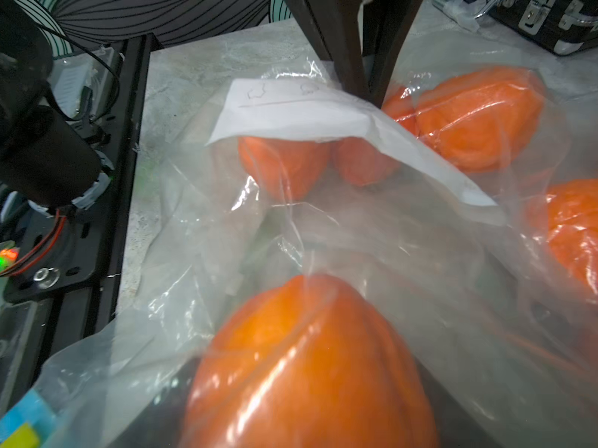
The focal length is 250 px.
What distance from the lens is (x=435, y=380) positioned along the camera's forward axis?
5.29 inches

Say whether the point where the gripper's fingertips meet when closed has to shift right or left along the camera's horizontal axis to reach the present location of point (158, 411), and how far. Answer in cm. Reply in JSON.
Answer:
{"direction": "left", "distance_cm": 3.8}

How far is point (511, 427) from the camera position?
4.82 inches

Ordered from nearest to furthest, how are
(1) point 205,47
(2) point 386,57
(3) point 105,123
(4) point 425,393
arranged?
1. (4) point 425,393
2. (2) point 386,57
3. (3) point 105,123
4. (1) point 205,47

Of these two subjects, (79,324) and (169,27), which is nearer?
(79,324)

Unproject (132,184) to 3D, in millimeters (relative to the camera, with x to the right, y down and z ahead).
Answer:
(-163, -37, 246)

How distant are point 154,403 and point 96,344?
140mm

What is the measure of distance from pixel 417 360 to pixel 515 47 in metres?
0.367

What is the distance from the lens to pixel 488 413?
4.97 inches

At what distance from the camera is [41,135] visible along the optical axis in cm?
18.2

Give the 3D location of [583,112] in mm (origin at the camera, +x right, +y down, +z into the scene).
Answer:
(271, -99, 239)

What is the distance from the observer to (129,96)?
0.316m

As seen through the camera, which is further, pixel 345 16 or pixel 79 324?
pixel 79 324

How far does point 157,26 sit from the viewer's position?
407 mm

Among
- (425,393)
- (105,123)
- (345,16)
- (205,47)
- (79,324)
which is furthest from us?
(205,47)

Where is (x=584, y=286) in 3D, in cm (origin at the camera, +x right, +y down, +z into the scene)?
(13.9, 2.8, 12.3)

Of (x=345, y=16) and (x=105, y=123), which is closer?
(x=345, y=16)

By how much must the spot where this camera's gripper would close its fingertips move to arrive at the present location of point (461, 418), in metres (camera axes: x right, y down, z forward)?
(0.081, 0.042, 0.032)

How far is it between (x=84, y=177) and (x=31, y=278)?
81 millimetres

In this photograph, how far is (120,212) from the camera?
228mm

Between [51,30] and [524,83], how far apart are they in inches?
21.54

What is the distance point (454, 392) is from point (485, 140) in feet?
0.444

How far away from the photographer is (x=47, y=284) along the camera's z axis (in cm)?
18.4

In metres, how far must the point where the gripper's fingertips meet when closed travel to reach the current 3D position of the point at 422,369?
0.082

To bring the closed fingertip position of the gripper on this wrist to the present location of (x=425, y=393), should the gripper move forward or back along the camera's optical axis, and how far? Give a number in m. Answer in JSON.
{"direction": "back", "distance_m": 0.018}

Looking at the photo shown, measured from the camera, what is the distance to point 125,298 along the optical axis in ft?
0.614

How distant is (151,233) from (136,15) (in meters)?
0.383
